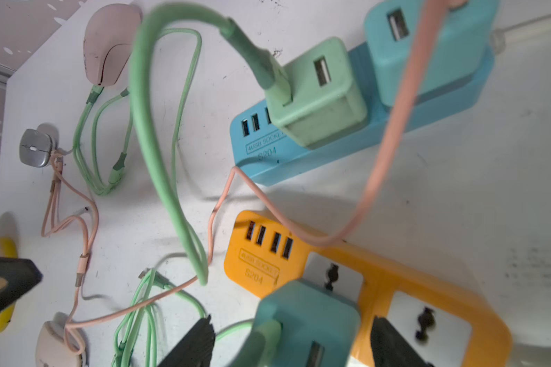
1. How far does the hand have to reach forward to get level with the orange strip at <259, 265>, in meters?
0.059 meters
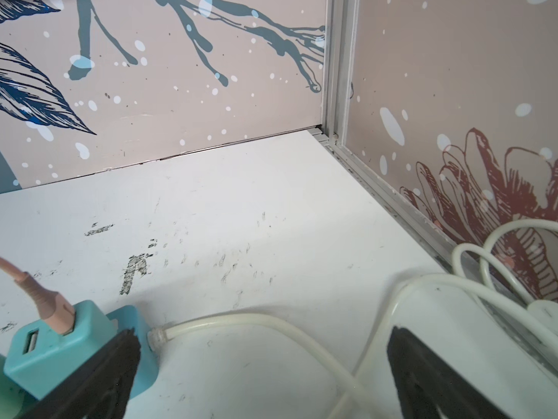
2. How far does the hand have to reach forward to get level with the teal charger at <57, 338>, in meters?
0.026 meters
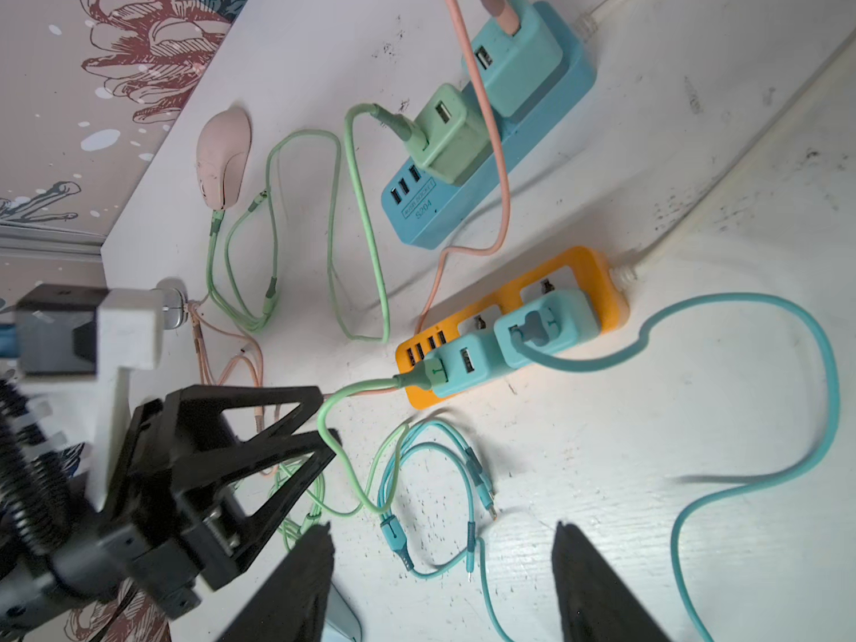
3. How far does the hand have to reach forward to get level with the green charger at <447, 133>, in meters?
0.166 meters
